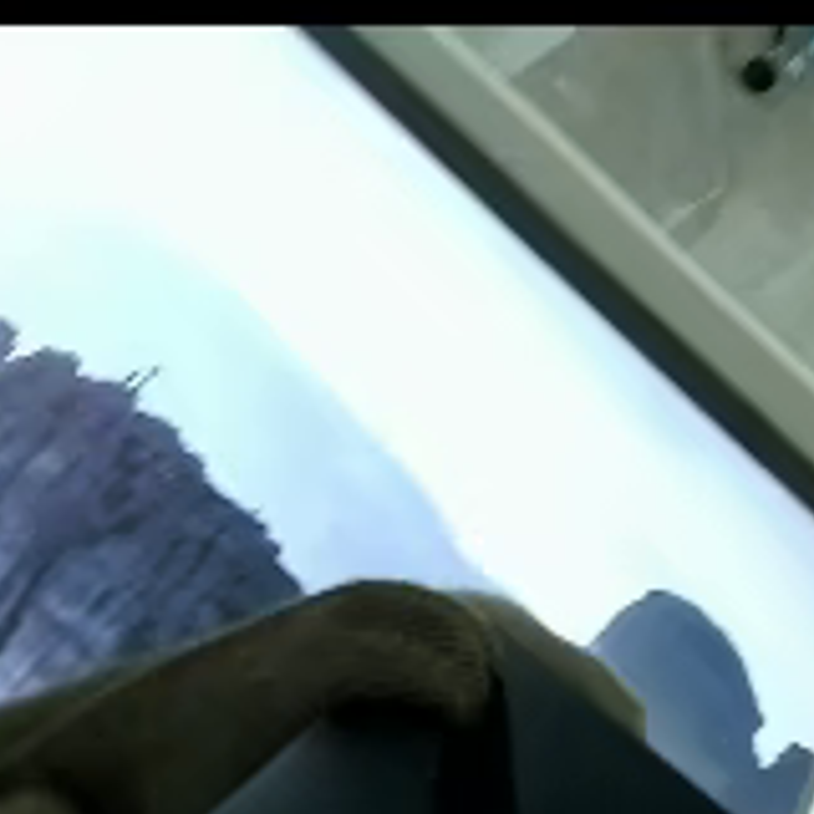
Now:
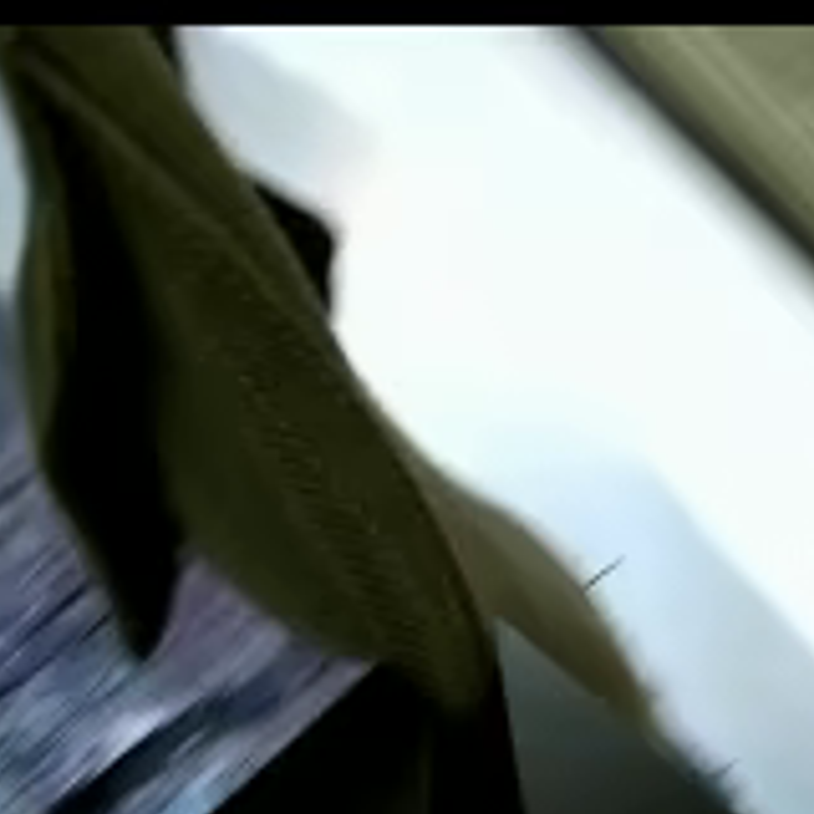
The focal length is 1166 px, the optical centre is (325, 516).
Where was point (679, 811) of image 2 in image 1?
on the gripper
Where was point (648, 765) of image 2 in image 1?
on the gripper
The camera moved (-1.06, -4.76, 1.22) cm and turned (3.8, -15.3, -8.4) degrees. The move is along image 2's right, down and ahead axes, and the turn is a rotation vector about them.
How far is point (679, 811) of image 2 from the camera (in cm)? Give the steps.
Same point in image 1: it moves with the camera, so can't triangulate
Depth ≈ 11.1 cm
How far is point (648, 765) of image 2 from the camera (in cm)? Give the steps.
Same point in image 1: it moves with the camera, so can't triangulate
Depth ≈ 12.2 cm
